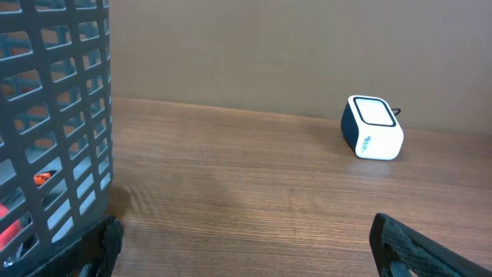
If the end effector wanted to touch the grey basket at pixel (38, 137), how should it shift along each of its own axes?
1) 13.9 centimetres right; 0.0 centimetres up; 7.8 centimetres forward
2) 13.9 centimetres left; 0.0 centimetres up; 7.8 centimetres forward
2
